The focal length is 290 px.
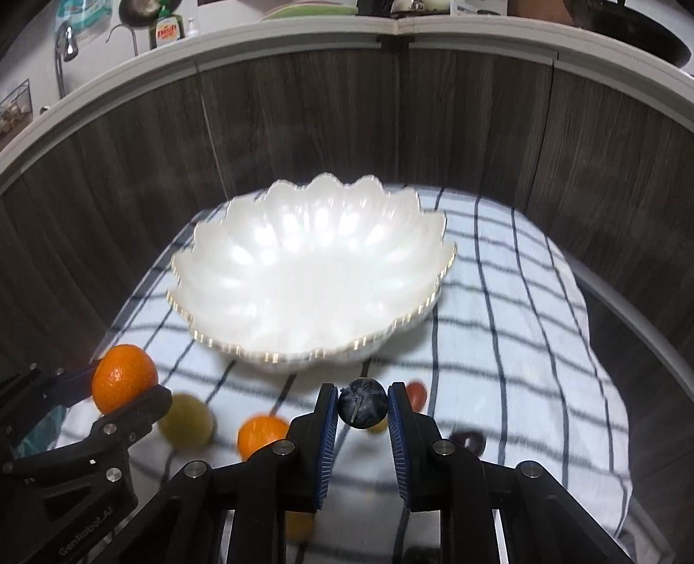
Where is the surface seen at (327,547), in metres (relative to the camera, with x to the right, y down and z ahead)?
(-0.016, 0.171, 0.134)

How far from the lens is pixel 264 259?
357 millimetres

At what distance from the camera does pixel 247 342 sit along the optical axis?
0.258 m

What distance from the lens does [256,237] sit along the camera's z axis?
1.206ft

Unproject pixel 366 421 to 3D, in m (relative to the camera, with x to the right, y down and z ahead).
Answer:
(0.008, 0.055, 0.107)

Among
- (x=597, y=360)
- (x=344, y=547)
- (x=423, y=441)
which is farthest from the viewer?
(x=597, y=360)

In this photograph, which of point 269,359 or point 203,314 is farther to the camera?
point 203,314

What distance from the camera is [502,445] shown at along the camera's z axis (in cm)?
17.4

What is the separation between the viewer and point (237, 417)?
0.701 ft

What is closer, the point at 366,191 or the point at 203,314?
the point at 203,314

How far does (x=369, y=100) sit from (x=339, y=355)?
0.627 meters

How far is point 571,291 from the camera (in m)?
0.279

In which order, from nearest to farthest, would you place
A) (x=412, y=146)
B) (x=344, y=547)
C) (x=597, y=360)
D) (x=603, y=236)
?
(x=344, y=547) < (x=597, y=360) < (x=603, y=236) < (x=412, y=146)

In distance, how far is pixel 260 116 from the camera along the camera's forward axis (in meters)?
0.503

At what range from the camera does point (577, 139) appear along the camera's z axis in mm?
310

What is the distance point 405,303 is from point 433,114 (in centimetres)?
50.4

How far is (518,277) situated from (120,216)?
67.6 cm

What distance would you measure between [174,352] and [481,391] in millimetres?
299

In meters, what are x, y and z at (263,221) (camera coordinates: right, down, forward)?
(-0.110, -0.081, 0.374)

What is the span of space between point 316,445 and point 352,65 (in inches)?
27.16

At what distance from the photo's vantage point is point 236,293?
1.024 ft

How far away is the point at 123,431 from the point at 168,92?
1.792ft
